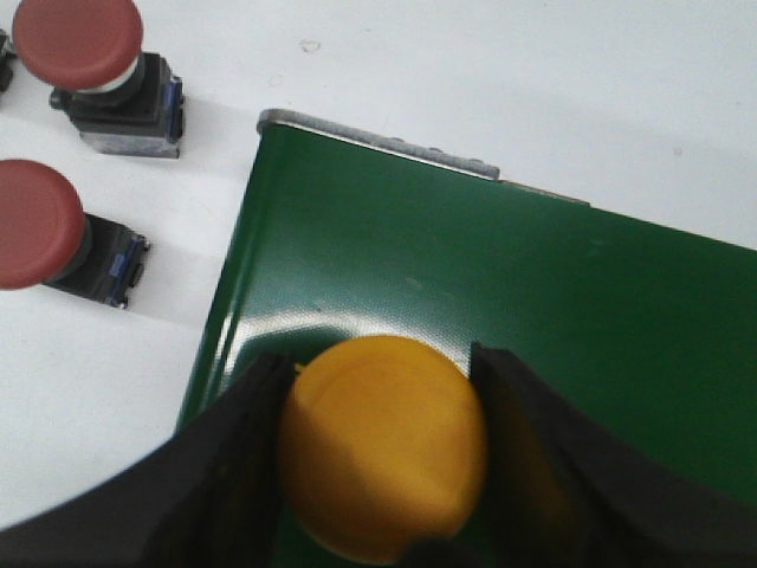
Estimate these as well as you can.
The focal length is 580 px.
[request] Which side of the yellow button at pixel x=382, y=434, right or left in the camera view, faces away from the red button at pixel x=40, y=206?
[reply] right
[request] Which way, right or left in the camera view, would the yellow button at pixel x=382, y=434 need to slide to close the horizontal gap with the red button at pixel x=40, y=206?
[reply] left
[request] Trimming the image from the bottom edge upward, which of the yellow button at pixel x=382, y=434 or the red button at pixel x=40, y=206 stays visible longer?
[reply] the red button
